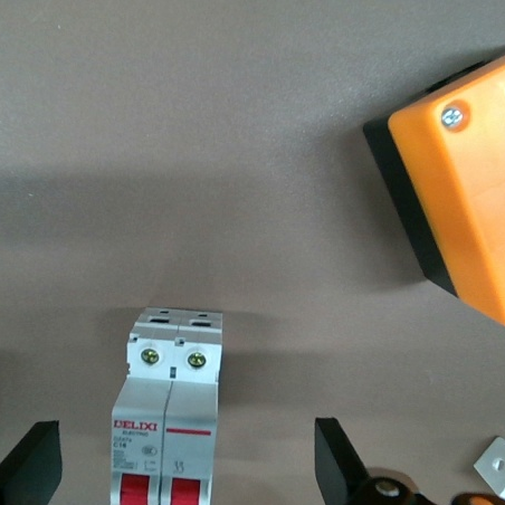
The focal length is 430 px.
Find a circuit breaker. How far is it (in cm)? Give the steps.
Pixel: (170, 437)
Edges: (111, 419), (217, 426)
Size in the image = √((217 − 111)² + (426 − 419)²) = 106 px
True size ≈ 3.6 cm
Depth = focal length × true size ÷ size in the image = 430 × 3.6 ÷ 106 = 14.6 cm
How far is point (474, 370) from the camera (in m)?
0.206
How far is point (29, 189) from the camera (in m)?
0.192
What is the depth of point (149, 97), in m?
0.181
